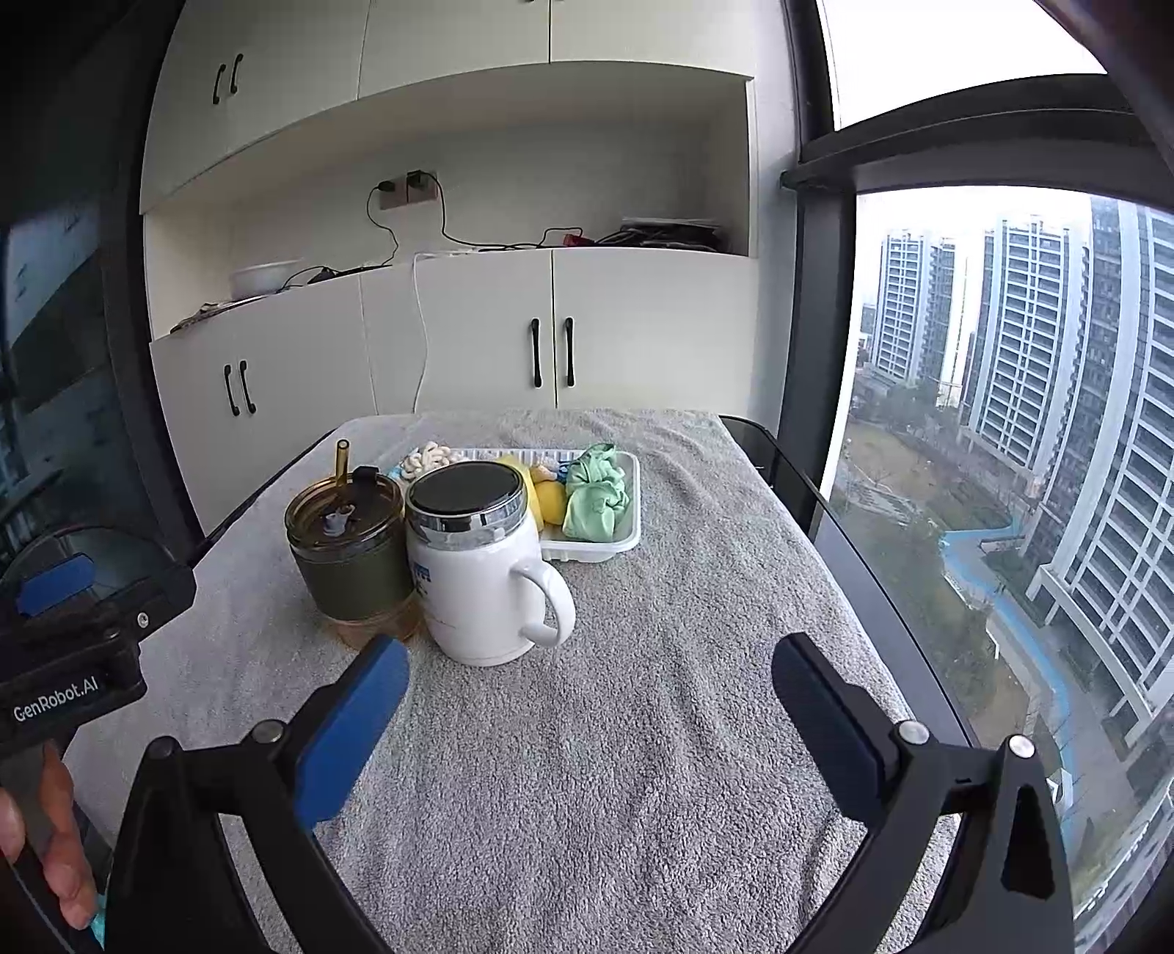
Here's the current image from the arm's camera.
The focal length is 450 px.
distance the yellow soft toy located at (547,500) to the straw located at (343,460): 21.4 cm
distance the white lidded mug located at (485,566) to the white tray located at (629,540): 14.8 cm
the white lidded mug aperture needed: 8.5 cm
physical length of the white lidded mug: 14.0 cm
depth at the straw: 24.9 cm
